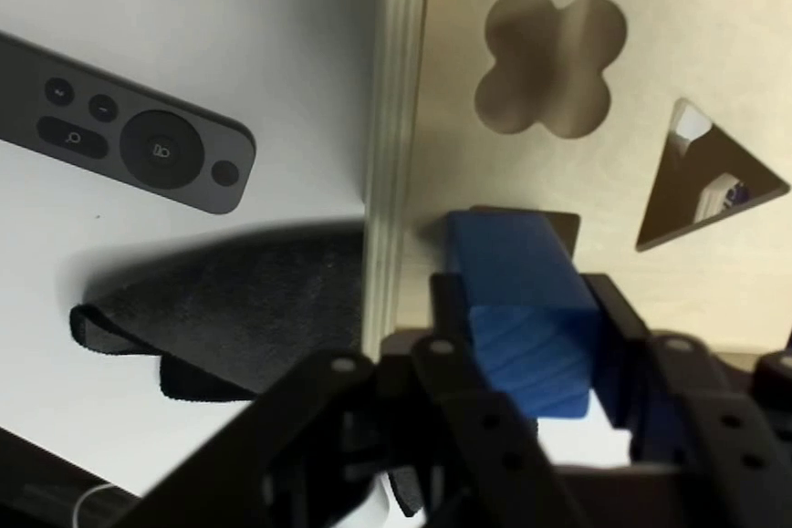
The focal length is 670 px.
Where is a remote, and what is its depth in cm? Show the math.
Pixel: (1, 84)
Opposite edges: (76, 166), (110, 74)
Size in pixels = sqrt((110 - 76)**2 + (166 - 74)**2) = 98 px
Physical size ~ 4.8 cm
Distance = focal length * physical size / size in pixels = 670 * 4.8 / 98 = 32.8 cm
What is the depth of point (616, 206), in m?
0.204
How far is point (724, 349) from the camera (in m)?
0.225
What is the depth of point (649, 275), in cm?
21.4
